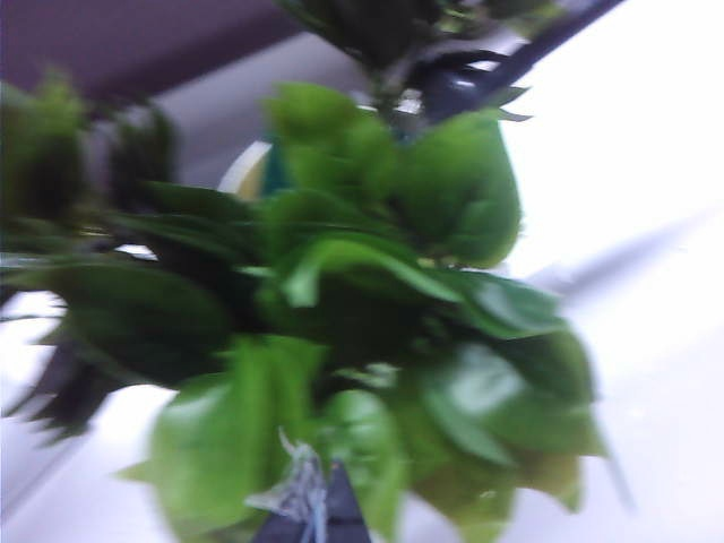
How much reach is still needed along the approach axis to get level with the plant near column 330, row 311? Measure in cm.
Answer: approx. 7.3 centimetres
